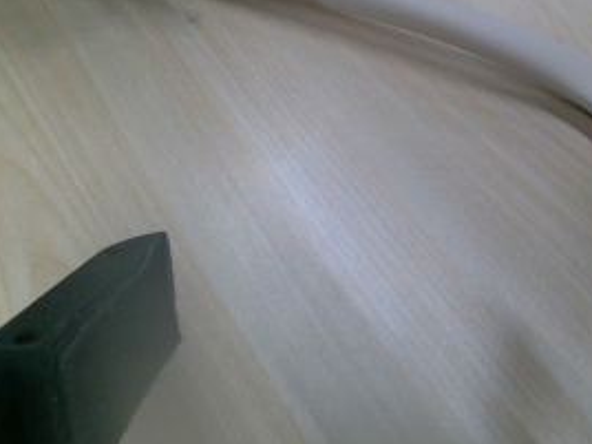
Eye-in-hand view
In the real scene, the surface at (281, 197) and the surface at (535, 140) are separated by 8.2 cm, point to point.
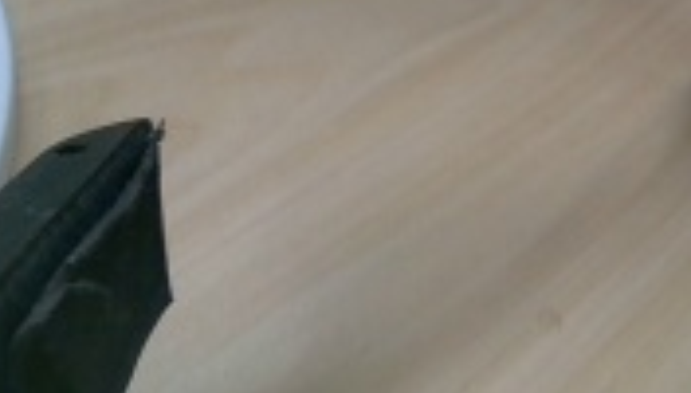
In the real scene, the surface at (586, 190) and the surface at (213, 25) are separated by 10.9 cm, point to point.
